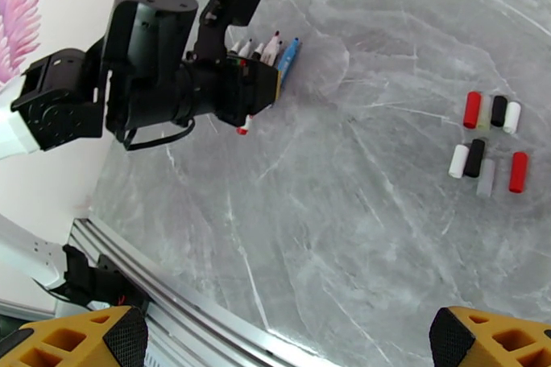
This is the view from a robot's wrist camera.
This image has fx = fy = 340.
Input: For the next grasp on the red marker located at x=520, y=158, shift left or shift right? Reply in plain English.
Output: Easy: right.
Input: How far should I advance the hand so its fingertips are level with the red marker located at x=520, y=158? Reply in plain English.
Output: About 18.8cm along the axis.
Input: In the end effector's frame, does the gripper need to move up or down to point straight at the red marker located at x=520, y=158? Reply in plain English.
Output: It's down in the gripper's frame.
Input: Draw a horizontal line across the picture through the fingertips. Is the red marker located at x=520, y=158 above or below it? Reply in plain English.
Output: In the picture, the red marker located at x=520, y=158 is above the fingertips.
